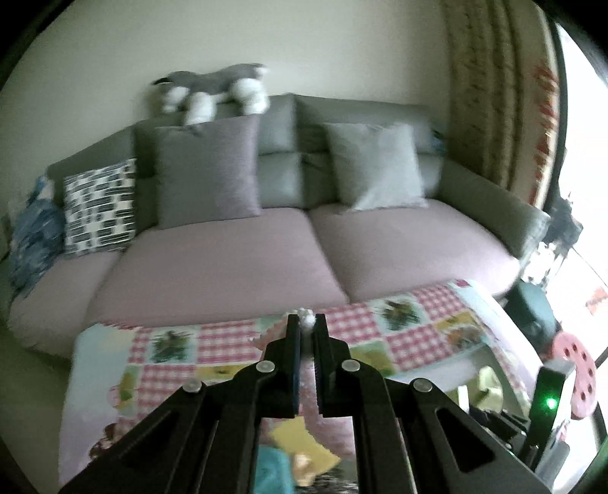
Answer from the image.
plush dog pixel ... (x=213, y=87)
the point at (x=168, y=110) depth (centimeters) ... 81.3
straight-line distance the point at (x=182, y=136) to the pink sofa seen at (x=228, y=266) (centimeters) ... 51.6
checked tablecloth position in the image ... (x=228, y=334)
